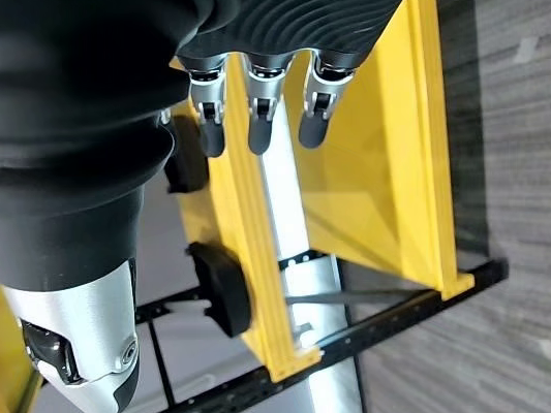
1. Which is nearer to the camera, would you say: the point at (x=117, y=188) or the point at (x=278, y=68)?
The point at (x=117, y=188), I think.
2. Guess how far the point at (x=43, y=328) is from the lens. (in metres)
Close to 0.072 metres.
3. Can you tell me whether the point at (x=497, y=228) or the point at (x=339, y=17) is closer to the camera?
Looks like the point at (x=339, y=17).
4. Which of the point at (x=473, y=285) and the point at (x=327, y=223) is at the front, depth-wise?
The point at (x=473, y=285) is nearer.
5. The point at (x=497, y=228) to the point at (x=473, y=285), how far, in metres?
Somewhere around 0.134 metres.
